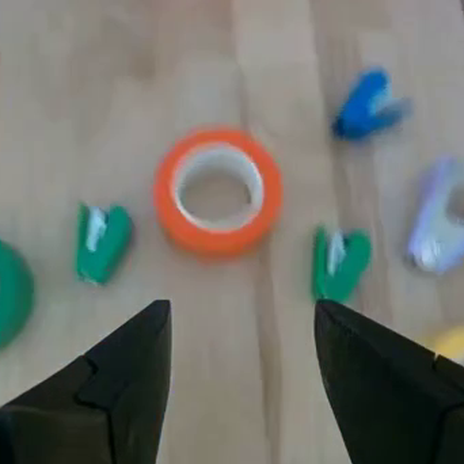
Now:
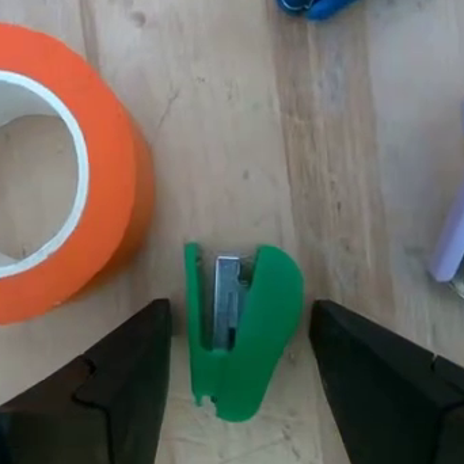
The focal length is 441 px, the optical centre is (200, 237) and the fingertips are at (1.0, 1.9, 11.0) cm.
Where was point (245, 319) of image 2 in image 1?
[343, 264]
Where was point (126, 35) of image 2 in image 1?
[264, 139]
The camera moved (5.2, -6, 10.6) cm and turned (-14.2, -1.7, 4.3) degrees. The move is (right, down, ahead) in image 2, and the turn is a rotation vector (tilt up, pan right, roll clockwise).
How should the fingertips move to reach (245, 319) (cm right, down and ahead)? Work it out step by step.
Same point in image 1: (343, 264)
Lens distortion: small
Corrected for the turn = (343, 264) rotated by (14.2, 1.7, -4.3) degrees = (358, 142)
Shift in y = 142 - 319 = -177 px
Pixels from centre = 142 - 237 = -95 px
Depth = (focal length * move down - pixels from centre * move ahead) / shift = (441 * (-6) - (-95) * 10.6) / (-177) = (-2646 - (-1007)) / (-177) = -1639 / (-177) = 9.3 cm
Right of the camera = (x - centre x) * depth / focal length = (245 - 200) * 9.3 / 441 = 0.9 cm
Down from the camera = (y - centre y) * depth / focal length = (319 - 237) * 9.3 / 441 = 1.7 cm
Offset = (right, down, depth) - fingertips = (0.9, 1.7, 9.3) - (1.0, 1.9, 11.0) = (-0.1, -0.2, -1.7) cm
Would closing now pinch that exact spot? yes
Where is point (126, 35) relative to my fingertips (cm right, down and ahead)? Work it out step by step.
Same point in image 1: (264, 139)
Lens distortion: small
Corrected for the turn = (264, 139) rotated by (14.2, 1.7, -4.3) degrees = (272, 8)
Shift in x = 272 - 126 = 146 px
Pixels from centre = 272 - 200 = 72 px
Depth = (focal length * move right - pixels from centre * move ahead) / shift = (441 * 5.2 - 72 * 10.6) / 146 = (2293.2 - 763.2) / 146 = 1530 / 146 = 10.5 cm
Right of the camera = (x - centre x) * depth / focal length = (126 - 200) * 10.5 / 441 = -1.8 cm
Down from the camera = (y - centre y) * depth / focal length = (35 - 237) * 10.5 / 441 = -4.8 cm
Offset = (right, down, depth) - fingertips = (-1.8, -4.8, 10.5) - (1.0, 1.9, 11.0) = (-2.8, -6.7, -0.5) cm
Would closing now pinch that exact spot? no
